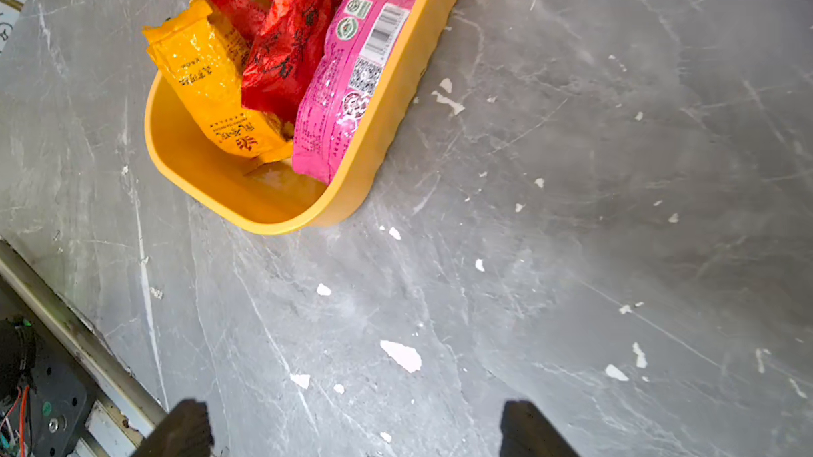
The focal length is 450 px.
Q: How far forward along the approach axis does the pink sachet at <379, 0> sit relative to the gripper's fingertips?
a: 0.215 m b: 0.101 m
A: a
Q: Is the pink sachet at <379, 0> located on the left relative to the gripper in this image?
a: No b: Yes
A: a
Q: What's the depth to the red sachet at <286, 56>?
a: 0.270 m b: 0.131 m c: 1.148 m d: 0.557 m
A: a
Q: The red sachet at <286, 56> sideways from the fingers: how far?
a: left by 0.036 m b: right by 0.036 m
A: a
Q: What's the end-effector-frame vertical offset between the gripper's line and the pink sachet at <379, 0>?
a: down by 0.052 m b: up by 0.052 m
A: b
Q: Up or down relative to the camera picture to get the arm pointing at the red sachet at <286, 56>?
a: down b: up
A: b
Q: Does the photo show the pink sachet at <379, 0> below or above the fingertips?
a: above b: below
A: a
